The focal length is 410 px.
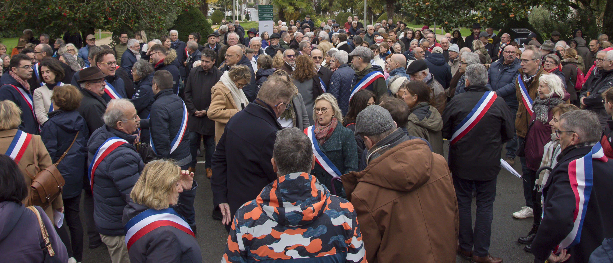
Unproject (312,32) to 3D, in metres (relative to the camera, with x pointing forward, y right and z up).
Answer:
(15.03, 0.21, 3.64)

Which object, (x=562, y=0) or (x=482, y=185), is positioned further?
(x=562, y=0)

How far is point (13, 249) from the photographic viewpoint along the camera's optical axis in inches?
83.8

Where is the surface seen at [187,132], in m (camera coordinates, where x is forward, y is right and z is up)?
(5.12, -1.49, -0.01)

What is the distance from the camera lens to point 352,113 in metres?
4.20

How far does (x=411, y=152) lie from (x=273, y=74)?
8.12ft

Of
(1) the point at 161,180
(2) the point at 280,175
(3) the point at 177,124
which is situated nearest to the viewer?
(2) the point at 280,175

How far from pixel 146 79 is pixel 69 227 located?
230 centimetres

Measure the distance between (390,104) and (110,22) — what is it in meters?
11.2

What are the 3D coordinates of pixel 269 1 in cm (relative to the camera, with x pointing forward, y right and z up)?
(3894, -350, 1241)

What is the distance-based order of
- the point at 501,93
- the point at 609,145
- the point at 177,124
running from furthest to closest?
the point at 501,93, the point at 177,124, the point at 609,145

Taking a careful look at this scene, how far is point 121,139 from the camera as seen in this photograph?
3322mm

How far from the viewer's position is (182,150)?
16.5 feet

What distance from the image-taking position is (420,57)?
7.95 m

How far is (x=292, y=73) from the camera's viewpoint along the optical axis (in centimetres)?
580

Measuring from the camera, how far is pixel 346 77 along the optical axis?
5887mm

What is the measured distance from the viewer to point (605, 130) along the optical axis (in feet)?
14.0

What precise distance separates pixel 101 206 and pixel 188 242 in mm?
1312

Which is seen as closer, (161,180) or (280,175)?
(280,175)

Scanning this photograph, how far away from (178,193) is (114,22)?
10.8 metres

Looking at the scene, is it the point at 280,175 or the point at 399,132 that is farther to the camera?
the point at 399,132

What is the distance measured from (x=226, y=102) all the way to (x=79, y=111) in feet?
5.73

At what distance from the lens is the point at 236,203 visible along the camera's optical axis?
3.05 m
